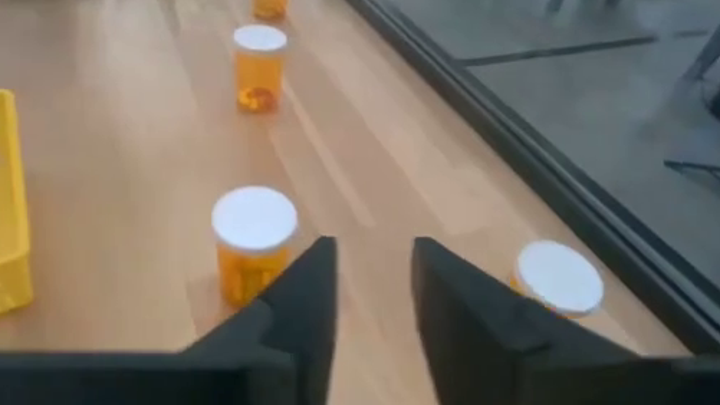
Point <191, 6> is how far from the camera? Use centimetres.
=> 52.6 centimetres.
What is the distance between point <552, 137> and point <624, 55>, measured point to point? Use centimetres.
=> 121.7 centimetres or so.
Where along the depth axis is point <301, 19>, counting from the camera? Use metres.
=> Approximately 0.550 metres.
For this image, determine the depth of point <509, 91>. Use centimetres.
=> Roughly 232.6 centimetres.
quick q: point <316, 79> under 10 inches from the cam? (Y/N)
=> N
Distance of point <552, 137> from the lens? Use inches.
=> It's about 82.8 inches away.
